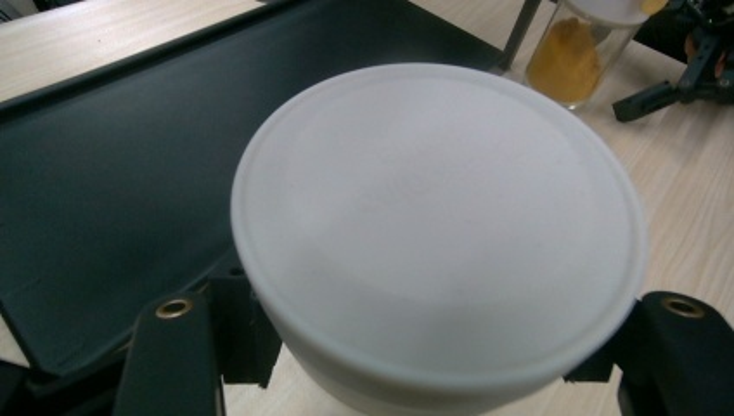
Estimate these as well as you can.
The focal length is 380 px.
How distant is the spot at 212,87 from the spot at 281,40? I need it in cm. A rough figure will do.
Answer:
It comes to 9 centimetres.
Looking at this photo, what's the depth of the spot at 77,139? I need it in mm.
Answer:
Somewhere near 268 millimetres.
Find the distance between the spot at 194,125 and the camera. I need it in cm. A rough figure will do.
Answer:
Close to 29 centimetres.
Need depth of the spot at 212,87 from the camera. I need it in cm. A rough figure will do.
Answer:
Maybe 32 centimetres.
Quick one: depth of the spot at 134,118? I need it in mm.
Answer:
Roughly 286 millimetres from the viewpoint.
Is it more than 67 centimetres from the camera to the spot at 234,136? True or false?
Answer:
False
